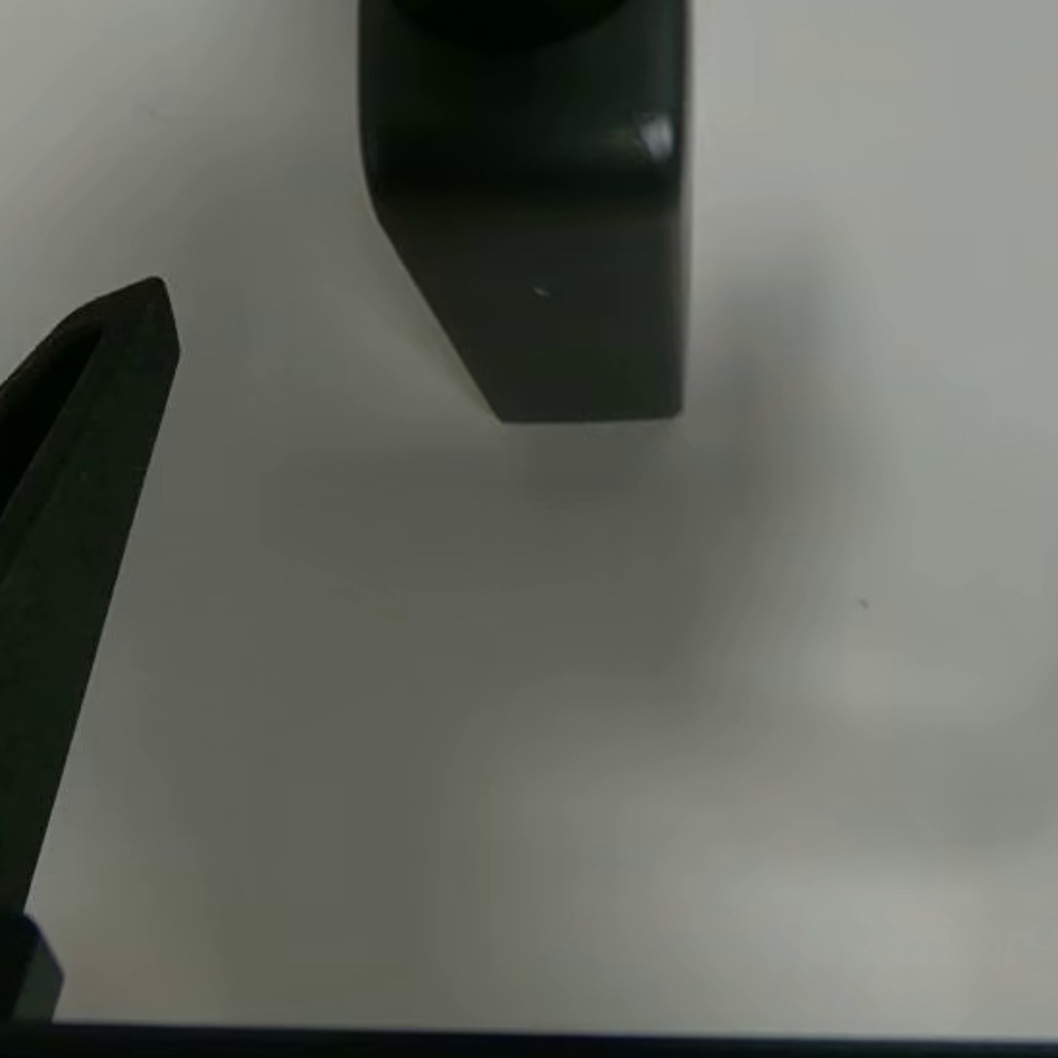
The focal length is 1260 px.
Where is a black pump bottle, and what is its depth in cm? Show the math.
Location: (532, 191)
Opposite edges: (357, 56), (689, 21)
Apparent size = sqrt((689 - 357)^2 + (56 - 21)^2) = 334 px
Actual size ≈ 3.5 cm
Distance = focal length * actual size / apparent size = 1260 * 3.5 / 334 = 13.2 cm
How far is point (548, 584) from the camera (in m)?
0.237
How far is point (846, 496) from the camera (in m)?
0.238
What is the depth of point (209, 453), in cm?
25.4
